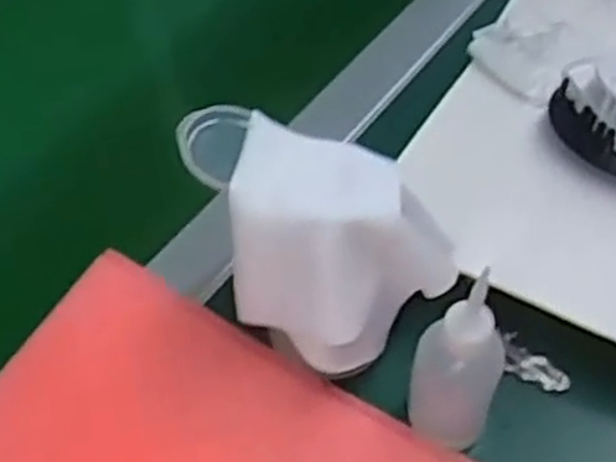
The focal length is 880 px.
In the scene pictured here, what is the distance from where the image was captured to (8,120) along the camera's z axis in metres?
0.867

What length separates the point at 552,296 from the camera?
0.496 m

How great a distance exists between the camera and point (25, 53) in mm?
861

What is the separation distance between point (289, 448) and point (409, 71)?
0.907 ft

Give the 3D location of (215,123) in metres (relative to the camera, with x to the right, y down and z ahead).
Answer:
(-0.039, -0.046, 0.372)

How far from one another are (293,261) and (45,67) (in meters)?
0.602

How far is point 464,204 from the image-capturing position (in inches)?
20.10

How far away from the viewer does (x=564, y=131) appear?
19.17 inches

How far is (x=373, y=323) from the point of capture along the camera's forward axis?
399 millimetres

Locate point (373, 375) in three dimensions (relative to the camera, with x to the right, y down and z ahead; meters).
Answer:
(0.032, 0.068, 0.429)

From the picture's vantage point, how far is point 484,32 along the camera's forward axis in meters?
0.577

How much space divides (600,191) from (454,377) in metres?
0.163

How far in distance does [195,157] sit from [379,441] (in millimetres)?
152

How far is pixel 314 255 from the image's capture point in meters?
0.358

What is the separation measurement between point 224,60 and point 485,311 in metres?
0.584

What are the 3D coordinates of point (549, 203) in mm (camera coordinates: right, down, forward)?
(135, -16, 493)

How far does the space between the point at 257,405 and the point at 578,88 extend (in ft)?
0.831

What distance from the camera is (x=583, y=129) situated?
18.92 inches
